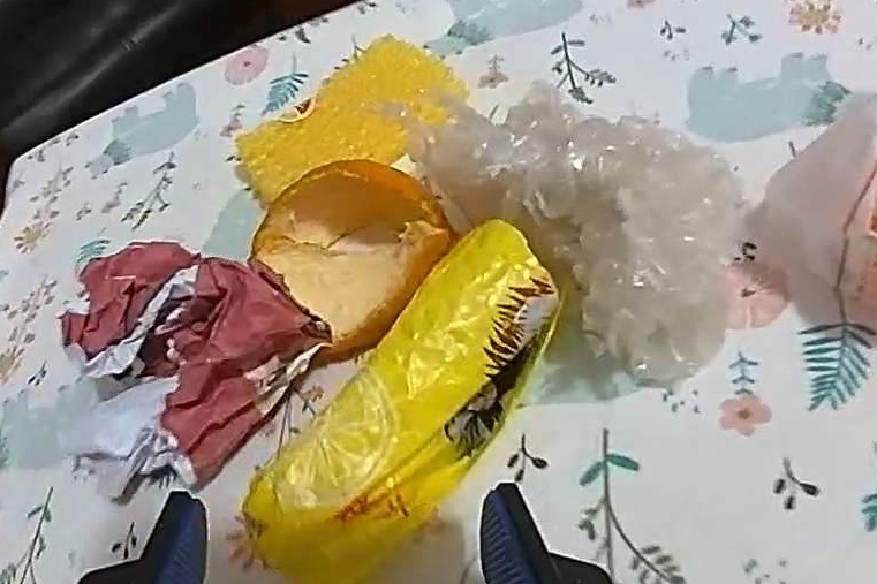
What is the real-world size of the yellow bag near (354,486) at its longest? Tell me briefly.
Best guess, 0.091 metres.
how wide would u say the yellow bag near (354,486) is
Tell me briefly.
I'd estimate 0.033 metres.
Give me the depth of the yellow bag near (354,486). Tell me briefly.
Maybe 0.150 metres.
